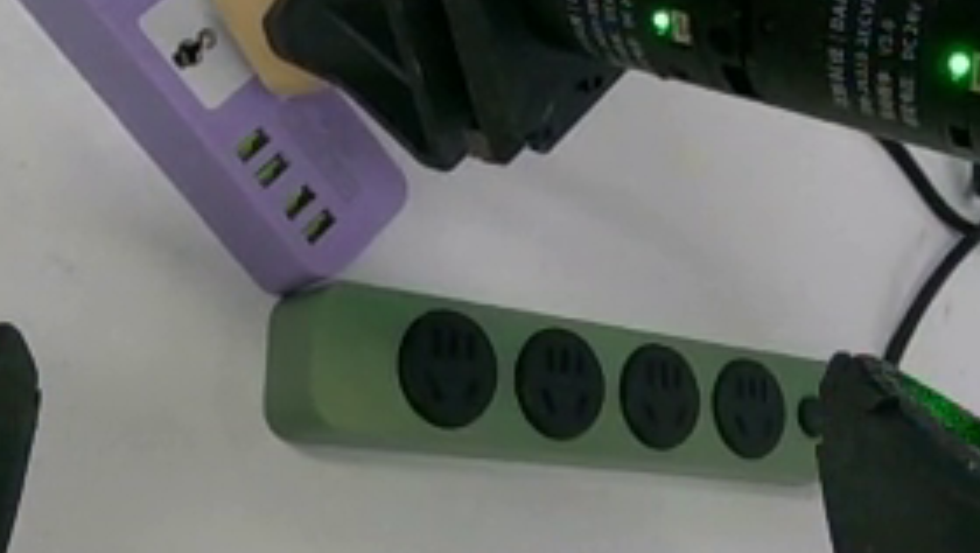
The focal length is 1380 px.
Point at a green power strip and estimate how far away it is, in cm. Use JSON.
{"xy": [369, 365], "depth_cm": 41.3}
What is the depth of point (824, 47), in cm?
23.5
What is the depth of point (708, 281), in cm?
54.7
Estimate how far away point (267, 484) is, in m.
0.416
